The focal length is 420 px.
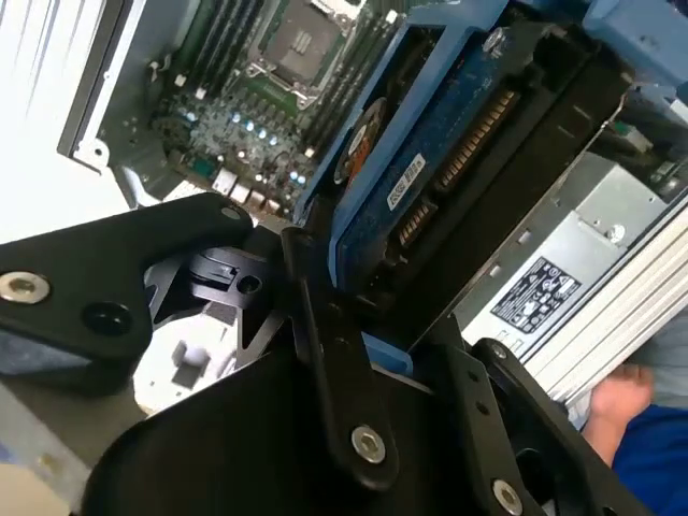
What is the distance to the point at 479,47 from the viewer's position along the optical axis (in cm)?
10.4

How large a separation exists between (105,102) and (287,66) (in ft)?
0.598

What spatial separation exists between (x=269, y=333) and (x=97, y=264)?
37mm

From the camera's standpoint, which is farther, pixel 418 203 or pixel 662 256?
pixel 662 256

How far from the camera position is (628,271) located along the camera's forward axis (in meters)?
0.353

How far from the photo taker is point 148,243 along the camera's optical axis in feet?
0.269

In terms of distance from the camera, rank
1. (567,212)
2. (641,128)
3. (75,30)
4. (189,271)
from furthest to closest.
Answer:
(641,128)
(567,212)
(75,30)
(189,271)

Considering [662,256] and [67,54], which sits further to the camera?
[662,256]

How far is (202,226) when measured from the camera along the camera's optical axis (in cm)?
9.4

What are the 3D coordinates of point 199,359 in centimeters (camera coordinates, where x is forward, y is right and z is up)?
(57.4, -19.7, -13.3)

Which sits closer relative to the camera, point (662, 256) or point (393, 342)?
point (393, 342)

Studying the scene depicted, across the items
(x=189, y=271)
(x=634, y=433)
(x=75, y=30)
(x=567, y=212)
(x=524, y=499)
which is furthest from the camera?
(x=634, y=433)

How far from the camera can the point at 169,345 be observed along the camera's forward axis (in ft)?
1.872

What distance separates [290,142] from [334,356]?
39.0cm

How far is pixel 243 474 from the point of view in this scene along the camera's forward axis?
5.8 centimetres

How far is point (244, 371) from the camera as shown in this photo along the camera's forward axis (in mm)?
74

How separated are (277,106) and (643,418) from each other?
3.090 feet

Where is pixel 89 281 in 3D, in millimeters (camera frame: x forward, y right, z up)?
(68, -41, -3)

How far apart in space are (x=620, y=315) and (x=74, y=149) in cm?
45.6

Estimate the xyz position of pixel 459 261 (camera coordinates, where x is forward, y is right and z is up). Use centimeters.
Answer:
(9.8, 2.7, 0.0)

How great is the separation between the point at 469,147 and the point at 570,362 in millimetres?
375

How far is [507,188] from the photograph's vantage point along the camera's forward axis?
0.091 meters

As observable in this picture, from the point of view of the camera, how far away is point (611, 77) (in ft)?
0.267
